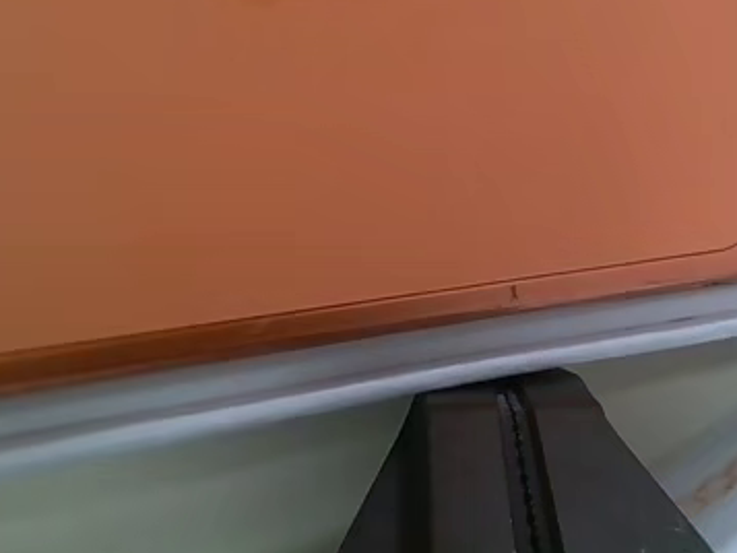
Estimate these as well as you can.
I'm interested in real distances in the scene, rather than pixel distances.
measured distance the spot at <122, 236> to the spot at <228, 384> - 1.7 centimeters
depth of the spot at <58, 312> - 7.2 centimeters
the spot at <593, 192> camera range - 8.7 centimeters
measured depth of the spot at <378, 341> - 8.1 centimeters
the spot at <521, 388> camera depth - 7.7 centimeters
